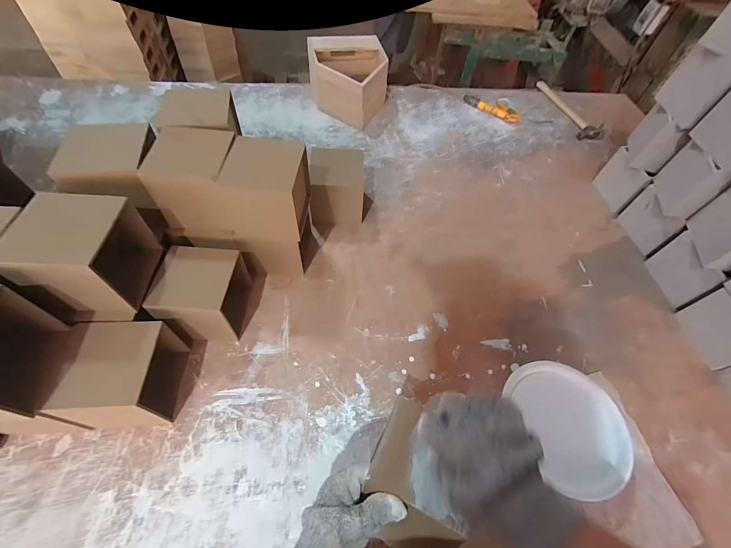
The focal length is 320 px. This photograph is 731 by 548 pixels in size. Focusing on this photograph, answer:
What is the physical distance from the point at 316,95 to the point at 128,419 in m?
0.88

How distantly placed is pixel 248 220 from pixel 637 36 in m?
2.67

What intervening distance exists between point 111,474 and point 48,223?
0.34 m

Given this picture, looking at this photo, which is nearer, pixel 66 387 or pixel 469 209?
pixel 66 387

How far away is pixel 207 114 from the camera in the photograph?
1.754 ft

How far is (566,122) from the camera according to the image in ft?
3.28

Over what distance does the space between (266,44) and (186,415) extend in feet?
8.19

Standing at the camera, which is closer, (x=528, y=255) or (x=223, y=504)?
(x=223, y=504)

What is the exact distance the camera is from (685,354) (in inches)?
23.08

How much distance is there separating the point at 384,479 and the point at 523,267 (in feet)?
1.71

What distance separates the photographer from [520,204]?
79.5 centimetres

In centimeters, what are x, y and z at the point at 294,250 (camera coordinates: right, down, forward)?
(-12.3, -4.1, 55.5)

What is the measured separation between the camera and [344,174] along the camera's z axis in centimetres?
63.1

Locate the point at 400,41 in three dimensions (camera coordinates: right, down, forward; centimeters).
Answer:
(20.3, -134.6, 186.4)

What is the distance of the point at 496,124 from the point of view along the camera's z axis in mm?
957

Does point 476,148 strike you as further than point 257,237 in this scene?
Yes

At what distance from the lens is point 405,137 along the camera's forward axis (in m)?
0.90

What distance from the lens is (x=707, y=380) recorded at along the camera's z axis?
1.847 ft

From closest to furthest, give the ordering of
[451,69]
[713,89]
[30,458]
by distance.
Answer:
[30,458]
[713,89]
[451,69]

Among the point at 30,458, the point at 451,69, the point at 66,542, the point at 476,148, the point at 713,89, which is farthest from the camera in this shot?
the point at 451,69

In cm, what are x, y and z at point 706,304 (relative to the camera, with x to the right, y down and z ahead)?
(60.9, 5.5, 57.5)

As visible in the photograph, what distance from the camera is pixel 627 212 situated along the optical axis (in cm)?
74.8

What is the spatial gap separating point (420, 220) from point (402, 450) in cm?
49.7
